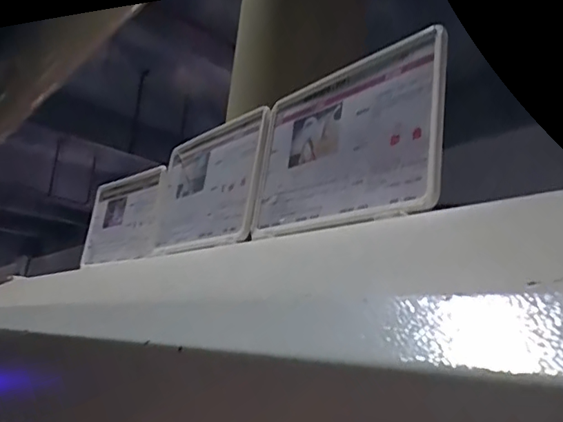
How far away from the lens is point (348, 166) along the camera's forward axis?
648mm

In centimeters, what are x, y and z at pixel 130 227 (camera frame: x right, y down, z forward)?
(-34.4, 3.7, 120.3)

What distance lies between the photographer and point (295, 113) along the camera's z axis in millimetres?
781

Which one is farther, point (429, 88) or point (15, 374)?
point (15, 374)

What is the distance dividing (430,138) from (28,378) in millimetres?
1370

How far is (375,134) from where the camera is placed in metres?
0.62

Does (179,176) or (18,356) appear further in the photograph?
(18,356)

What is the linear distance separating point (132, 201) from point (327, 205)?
0.72m

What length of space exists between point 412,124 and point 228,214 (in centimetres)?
33.6

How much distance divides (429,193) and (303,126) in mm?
268

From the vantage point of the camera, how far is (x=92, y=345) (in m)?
1.37

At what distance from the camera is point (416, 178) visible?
57.1cm

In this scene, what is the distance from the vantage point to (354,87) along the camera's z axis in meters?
0.68

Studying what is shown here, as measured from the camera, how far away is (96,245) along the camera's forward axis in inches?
50.40

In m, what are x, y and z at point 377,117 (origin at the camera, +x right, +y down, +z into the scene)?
(0.113, -0.111, 0.630)

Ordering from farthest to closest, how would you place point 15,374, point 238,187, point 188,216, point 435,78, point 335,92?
point 15,374
point 188,216
point 238,187
point 335,92
point 435,78

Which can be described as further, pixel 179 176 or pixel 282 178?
pixel 179 176

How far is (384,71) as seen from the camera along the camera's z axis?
2.136ft

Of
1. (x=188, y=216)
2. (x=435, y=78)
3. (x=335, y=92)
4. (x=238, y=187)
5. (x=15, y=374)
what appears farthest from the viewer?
(x=15, y=374)

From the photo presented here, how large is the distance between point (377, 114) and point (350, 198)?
106 mm

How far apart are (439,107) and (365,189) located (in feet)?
0.41

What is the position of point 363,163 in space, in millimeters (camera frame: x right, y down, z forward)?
(97, -57, 630)

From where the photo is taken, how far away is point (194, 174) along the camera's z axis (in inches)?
37.61
